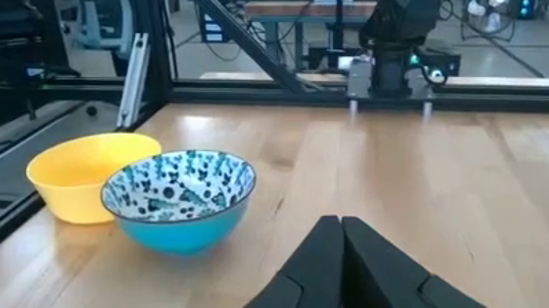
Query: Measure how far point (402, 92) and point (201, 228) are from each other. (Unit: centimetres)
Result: Straight line: 44.1 centimetres.
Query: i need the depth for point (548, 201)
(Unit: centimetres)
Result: Depth: 41.7 centimetres.
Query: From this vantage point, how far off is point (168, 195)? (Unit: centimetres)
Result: Point (168, 195) sits about 41.9 centimetres away.
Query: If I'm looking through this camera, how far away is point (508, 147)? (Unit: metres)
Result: Looks like 0.541 metres.
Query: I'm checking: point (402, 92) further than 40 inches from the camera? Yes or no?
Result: No
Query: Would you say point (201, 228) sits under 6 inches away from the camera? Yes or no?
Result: No
